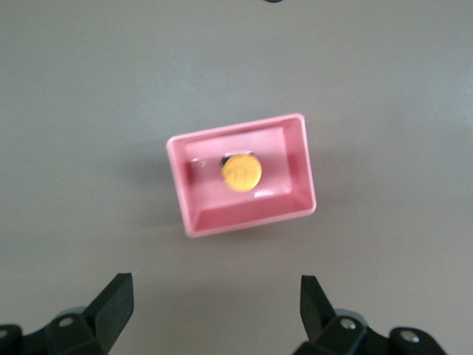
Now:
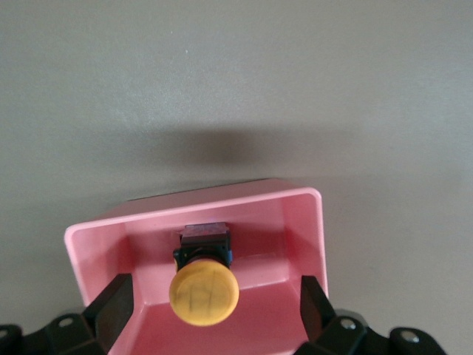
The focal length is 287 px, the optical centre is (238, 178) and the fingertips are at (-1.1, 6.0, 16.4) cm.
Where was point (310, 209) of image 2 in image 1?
[298, 130]
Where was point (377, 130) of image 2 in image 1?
[343, 90]
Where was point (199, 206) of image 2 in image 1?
[235, 125]
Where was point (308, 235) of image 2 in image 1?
[299, 150]
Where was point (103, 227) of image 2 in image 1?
[186, 139]
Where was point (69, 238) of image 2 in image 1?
[169, 145]
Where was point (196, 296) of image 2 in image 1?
[238, 171]
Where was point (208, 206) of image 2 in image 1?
[240, 125]
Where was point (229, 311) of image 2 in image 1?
[256, 181]
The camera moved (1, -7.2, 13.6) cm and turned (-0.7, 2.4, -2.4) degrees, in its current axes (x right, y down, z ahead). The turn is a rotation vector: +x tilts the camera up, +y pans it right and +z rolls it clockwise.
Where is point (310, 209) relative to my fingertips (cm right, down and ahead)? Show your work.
In image 1: (298, 130)
Lens distortion: small
Corrected for the turn = (298, 130) rotated by (0.7, -2.4, 2.4) degrees = (288, 129)
Shift in y = 129 − 209 = -80 px
Pixels from centre = 129 − 178 = -49 px
Depth = (focal length × move down − pixels from centre × move ahead) ÷ shift = (287 × (-7.2) − (-49) × 13.6) ÷ (-80) = (-2066.4 − (-666.4)) ÷ (-80) = -1400 ÷ (-80) = 17.5 cm
Right of the camera = (x − centre x) × depth ÷ focal length = (310 − 238) × 17.5 ÷ 287 = 4.4 cm
Down from the camera = (y − centre y) × depth ÷ focal length = (209 − 178) × 17.5 ÷ 287 = 1.9 cm
From the fingertips = (right, down, depth) − fingertips = (4.4, 1.9, 17.5) − (-1.1, 6.0, 16.4) = (5.5, -4.1, 1.1) cm
Between the fingers? no
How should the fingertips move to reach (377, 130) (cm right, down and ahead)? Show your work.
In image 1: (343, 90)
Lens distortion: small
Corrected for the turn = (343, 90) rotated by (0.7, -2.4, 2.4) degrees = (334, 92)
Shift in x = 334 − 377 = -43 px
Pixels from centre = 334 − 238 = 96 px
Depth = (focal length × move right − pixels from centre × move ahead) ÷ shift = (287 × 1 − 96 × 13.6) ÷ (-43) = (287 − 1305.6) ÷ (-43) = -1018.6 ÷ (-43) = 23.7 cm
Right of the camera = (x − centre x) × depth ÷ focal length = (377 − 238) × 23.7 ÷ 287 = 11.5 cm
Down from the camera = (y − centre y) × depth ÷ focal length = (130 − 178) × 23.7 ÷ 287 = -4.0 cm
From the fingertips = (right, down, depth) − fingertips = (11.5, -4.0, 23.7) − (-1.1, 6.0, 16.4) = (12.6, -10.0, 7.3) cm
Between the fingers? no
